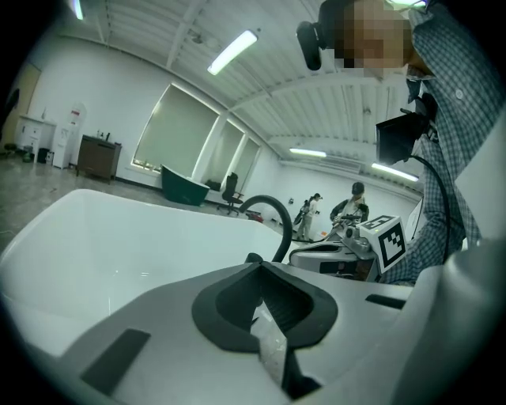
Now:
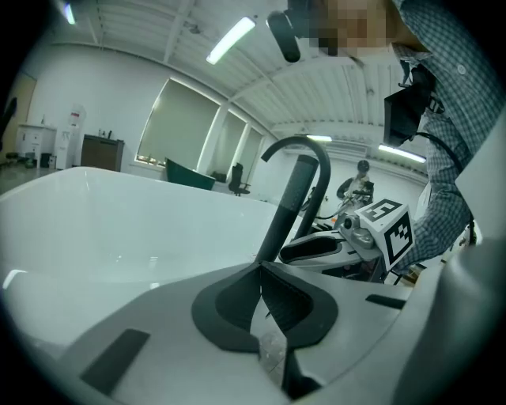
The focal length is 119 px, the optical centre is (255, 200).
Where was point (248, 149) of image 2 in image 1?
[244, 159]
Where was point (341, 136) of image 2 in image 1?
[336, 152]
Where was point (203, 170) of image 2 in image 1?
[198, 178]
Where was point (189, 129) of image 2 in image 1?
[187, 136]
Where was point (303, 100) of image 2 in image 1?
[301, 115]
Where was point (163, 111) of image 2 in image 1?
[162, 116]
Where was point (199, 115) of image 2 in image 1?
[198, 122]
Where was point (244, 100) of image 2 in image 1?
[243, 111]
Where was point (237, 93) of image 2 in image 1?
[236, 104]
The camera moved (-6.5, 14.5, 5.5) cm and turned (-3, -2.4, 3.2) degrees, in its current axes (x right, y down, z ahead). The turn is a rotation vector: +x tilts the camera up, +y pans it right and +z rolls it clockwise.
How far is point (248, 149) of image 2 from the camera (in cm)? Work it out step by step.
In image 1: (244, 159)
Lens distortion: small
With the camera's turn undone = (244, 159) rotated by (3, 2.4, -3.2) degrees = (246, 153)
Shift in y = 153 - 149 = 4 px, too small to triangulate
Depth ≈ 409.9 cm
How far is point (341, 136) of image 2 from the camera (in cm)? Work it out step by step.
In image 1: (336, 152)
Lens distortion: too large to triangulate
Depth ≈ 288.4 cm
